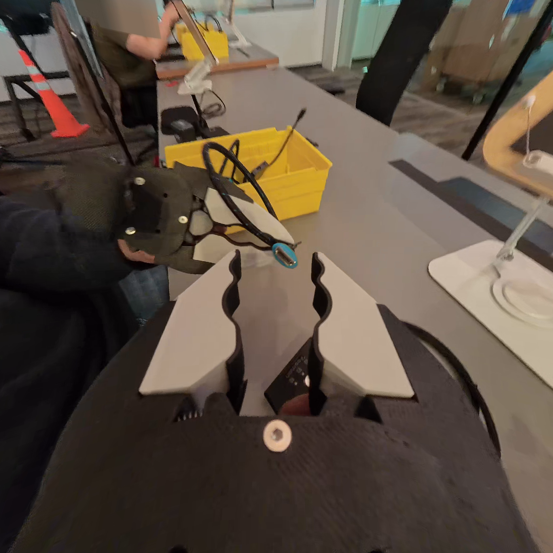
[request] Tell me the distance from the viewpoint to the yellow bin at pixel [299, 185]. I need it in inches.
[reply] It's about 16.5 in away.
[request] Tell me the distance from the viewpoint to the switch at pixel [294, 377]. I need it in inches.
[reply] It's about 10.3 in away.
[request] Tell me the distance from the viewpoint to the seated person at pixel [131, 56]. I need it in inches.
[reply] It's about 60.6 in away.
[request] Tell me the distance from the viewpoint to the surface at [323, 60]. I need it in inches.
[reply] It's about 170.6 in away.
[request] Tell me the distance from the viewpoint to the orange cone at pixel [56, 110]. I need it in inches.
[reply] It's about 98.3 in away.
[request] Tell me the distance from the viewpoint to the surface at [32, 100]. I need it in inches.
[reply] It's about 125.9 in away.
